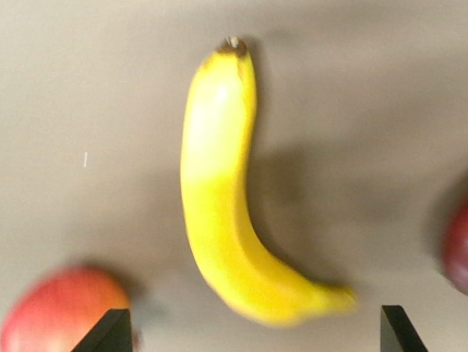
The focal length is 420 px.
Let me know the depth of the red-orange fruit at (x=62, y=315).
around 26.6 cm
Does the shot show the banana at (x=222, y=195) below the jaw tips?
no
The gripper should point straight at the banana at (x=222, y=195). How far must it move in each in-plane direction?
left: 2.3 cm, then up: 3.7 cm
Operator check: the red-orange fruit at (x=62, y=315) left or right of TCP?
left
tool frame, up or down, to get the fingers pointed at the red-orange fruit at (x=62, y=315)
down
